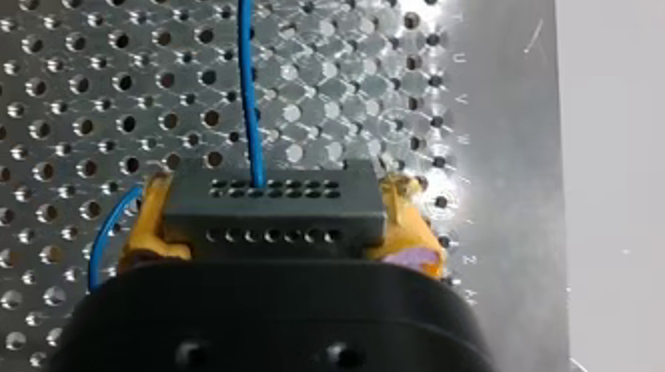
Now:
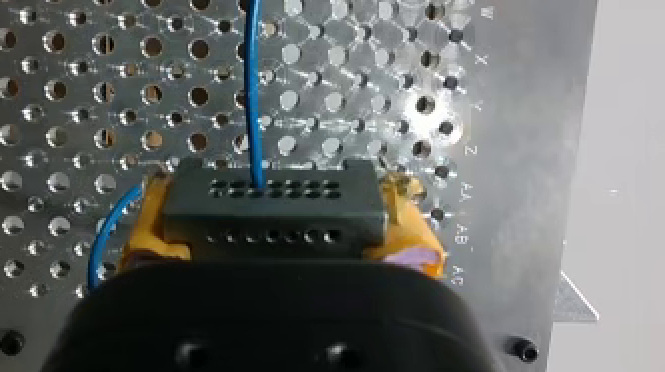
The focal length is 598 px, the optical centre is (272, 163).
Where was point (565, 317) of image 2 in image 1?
out of view
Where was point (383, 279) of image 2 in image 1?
on the gripper
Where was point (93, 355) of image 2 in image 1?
on the gripper
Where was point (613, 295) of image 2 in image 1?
out of view
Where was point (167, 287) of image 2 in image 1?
on the gripper
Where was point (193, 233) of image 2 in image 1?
on the gripper
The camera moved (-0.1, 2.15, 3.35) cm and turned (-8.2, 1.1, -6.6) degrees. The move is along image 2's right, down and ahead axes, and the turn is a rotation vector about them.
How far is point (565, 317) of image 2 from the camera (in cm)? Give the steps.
Same point in image 1: out of view, so can't triangulate
Depth ≈ 31.4 cm
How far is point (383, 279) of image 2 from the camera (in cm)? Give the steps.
Same point in image 1: it moves with the camera, so can't triangulate
Depth ≈ 8.5 cm
